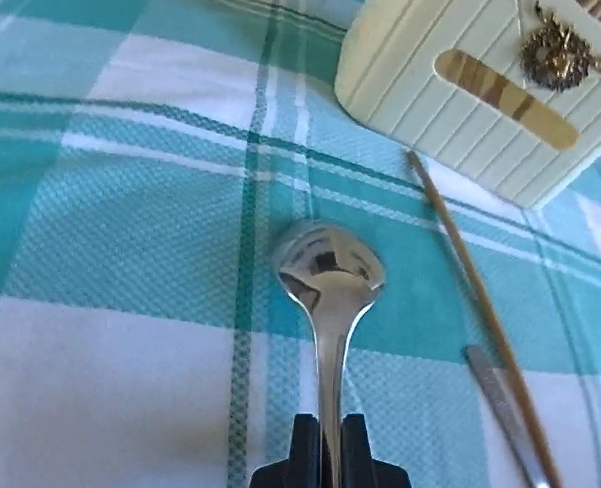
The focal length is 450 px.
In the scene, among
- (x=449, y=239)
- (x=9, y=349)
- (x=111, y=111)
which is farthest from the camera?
(x=449, y=239)

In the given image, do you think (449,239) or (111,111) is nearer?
(111,111)

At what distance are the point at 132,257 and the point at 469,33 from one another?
0.178 metres

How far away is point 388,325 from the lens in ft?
0.545

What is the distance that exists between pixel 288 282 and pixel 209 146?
0.245 ft

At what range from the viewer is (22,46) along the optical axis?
0.187 m

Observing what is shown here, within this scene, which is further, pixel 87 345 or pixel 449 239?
pixel 449 239

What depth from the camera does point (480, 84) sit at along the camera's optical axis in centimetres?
21.0

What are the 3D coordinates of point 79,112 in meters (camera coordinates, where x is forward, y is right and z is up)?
(0.172, -0.095, 0.059)

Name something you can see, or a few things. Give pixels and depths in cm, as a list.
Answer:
- cream utensil box (497,72): 20.2 cm
- steel spoon (330,276): 15.2 cm

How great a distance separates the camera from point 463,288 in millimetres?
196

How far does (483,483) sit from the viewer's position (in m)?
0.139

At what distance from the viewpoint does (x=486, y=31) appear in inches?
7.34

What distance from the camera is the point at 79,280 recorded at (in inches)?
5.15

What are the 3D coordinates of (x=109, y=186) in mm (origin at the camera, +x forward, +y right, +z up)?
(156, -70, 23)

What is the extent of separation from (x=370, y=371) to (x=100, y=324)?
0.092 m

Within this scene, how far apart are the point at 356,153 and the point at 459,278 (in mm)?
80

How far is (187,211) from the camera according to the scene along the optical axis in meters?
0.162
